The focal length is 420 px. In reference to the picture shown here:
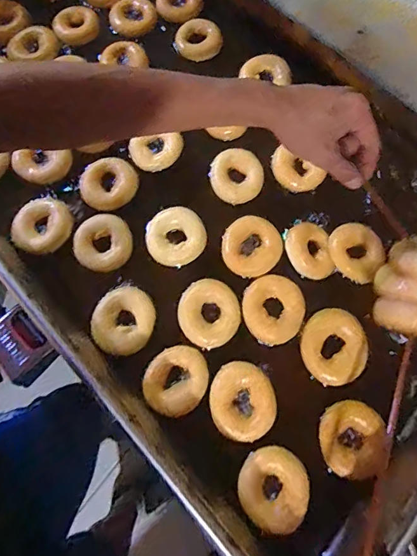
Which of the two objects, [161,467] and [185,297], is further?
[185,297]

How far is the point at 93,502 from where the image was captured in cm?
126.1

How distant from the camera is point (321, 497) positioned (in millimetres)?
580

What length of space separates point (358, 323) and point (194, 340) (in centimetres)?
18.9

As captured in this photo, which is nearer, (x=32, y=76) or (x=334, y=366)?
(x=32, y=76)

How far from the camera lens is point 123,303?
0.54 metres

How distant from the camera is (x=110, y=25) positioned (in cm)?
57.5

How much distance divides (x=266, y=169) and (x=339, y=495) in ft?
1.25

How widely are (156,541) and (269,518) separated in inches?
30.15

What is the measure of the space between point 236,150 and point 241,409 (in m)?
0.30

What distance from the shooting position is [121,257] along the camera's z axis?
55.1cm

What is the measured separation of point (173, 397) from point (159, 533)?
78.8 cm

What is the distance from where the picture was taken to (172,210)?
21.45 inches

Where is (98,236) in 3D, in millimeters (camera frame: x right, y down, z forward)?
(-138, -63, 551)

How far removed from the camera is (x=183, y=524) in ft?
3.87

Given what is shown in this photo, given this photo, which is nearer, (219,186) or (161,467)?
(161,467)

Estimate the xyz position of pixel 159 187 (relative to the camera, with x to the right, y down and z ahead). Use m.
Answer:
(-0.067, -0.132, 0.572)

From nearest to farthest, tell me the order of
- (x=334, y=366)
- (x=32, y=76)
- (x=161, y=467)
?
(x=32, y=76)
(x=161, y=467)
(x=334, y=366)

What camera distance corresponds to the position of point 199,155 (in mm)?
564

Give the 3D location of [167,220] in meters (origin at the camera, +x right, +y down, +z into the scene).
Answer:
(-0.051, -0.082, 0.544)

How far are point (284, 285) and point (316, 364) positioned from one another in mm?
91

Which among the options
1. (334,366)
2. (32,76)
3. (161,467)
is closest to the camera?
(32,76)

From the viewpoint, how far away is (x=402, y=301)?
1.424 feet
